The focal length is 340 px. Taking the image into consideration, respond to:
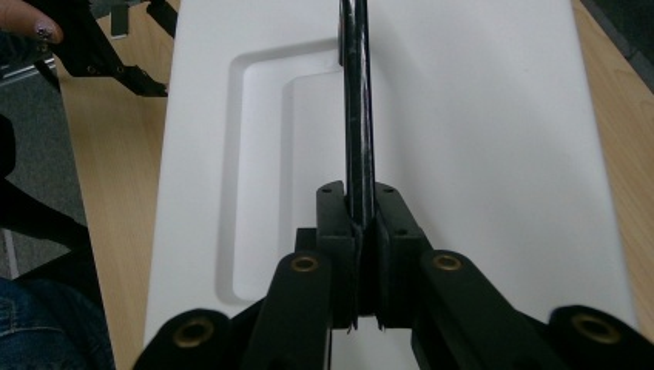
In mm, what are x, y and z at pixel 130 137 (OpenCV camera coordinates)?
(-219, -52, 372)

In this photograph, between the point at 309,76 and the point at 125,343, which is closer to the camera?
the point at 309,76

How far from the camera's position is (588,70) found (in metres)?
0.346

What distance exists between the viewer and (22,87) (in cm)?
120.7

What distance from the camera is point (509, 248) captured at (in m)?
0.098

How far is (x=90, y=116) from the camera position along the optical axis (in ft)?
1.254

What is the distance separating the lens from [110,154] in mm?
368

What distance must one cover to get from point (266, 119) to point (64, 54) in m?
0.194

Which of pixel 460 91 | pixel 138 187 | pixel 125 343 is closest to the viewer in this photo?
pixel 460 91

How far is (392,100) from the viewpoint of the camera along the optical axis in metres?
0.129

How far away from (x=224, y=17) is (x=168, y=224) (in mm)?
101

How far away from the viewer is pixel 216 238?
128mm

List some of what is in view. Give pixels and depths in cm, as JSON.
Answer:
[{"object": "white lid", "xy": [494, 139], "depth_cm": 11.0}]

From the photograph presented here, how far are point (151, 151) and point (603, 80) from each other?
1.580 ft

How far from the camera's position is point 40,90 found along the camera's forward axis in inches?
47.01

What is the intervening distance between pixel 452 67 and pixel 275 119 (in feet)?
0.238

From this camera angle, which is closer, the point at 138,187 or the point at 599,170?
the point at 599,170

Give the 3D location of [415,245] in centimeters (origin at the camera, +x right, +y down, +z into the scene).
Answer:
(1.9, 1.3, 7.2)
